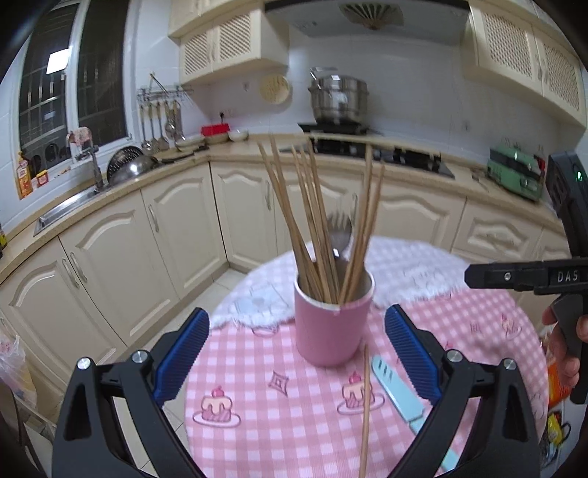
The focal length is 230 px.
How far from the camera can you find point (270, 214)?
110.1 centimetres

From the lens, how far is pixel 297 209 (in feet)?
3.325

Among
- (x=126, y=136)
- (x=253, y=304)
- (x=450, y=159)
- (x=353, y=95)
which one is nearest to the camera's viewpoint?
(x=253, y=304)

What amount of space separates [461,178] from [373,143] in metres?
0.395

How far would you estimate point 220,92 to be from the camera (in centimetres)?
145.4

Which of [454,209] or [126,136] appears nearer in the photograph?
[454,209]

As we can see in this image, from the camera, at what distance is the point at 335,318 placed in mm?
191

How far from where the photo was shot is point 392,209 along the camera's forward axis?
0.803 metres

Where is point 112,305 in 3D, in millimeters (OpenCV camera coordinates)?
(-834, 268, 749)

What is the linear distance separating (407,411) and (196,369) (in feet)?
0.839

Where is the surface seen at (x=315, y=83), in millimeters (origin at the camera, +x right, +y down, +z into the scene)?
(91, -761, 859)

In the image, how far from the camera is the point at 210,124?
162.9 centimetres

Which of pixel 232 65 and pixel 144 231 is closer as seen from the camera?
pixel 144 231

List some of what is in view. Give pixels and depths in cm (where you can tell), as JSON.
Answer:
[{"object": "metal fork", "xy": [340, 230], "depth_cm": 24.7}, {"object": "pink cup", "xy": [332, 327], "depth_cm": 19.8}, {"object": "sink", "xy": [70, 205]}, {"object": "light blue knife", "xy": [400, 393], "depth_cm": 19.7}, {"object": "hob", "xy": [382, 154]}, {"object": "pink checked cloth", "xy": [279, 415], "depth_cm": 19.2}]

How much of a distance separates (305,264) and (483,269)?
6.68 inches

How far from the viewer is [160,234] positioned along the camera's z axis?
3.110ft

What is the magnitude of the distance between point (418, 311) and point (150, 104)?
178.2 centimetres

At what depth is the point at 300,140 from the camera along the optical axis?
126.9 centimetres
